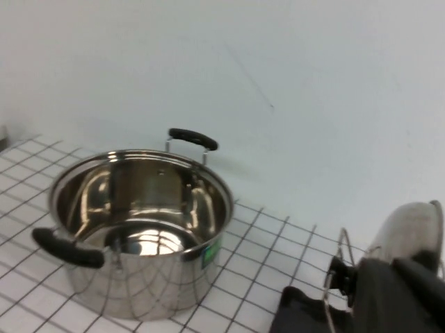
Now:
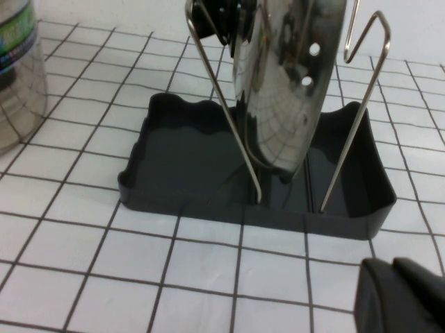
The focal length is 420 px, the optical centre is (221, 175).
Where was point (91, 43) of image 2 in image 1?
[247, 219]
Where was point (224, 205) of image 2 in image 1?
out of view
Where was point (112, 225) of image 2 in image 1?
out of view
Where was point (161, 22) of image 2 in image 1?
[299, 210]
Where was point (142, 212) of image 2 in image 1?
out of view
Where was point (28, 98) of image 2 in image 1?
[209, 278]
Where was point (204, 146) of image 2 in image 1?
out of view
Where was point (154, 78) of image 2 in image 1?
[287, 261]
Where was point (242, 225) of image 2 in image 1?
out of view
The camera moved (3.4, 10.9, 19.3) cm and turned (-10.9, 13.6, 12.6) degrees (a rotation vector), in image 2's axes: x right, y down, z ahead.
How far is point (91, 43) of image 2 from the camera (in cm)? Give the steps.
In image 1: (247, 219)
Lens distortion: small
Corrected for the turn = (247, 219) rotated by (10.9, -13.6, -12.6) degrees = (147, 143)
Disparity in y = 143 - 43 = 100 px
Pixels from centre = 143 - 175 = -32 px
Depth = (focal length * move down - pixels from centre * move ahead) / disparity = (420 * 10.9 - (-32) * 19.3) / 100 = (4578 - (-617.6)) / 100 = 5195.6 / 100 = 52.0 cm
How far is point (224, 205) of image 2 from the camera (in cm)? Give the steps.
In image 1: out of view, so can't triangulate
Estimated depth ≈ 31.3 cm
